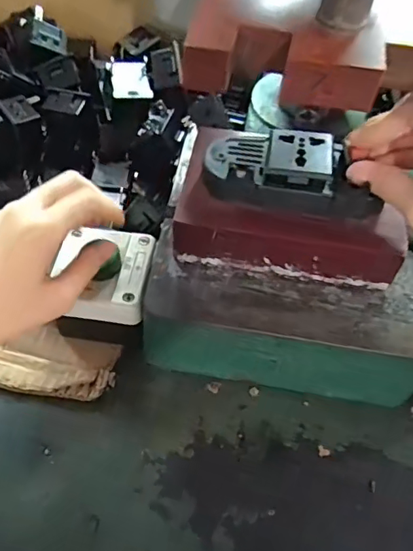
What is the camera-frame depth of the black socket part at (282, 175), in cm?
31.3
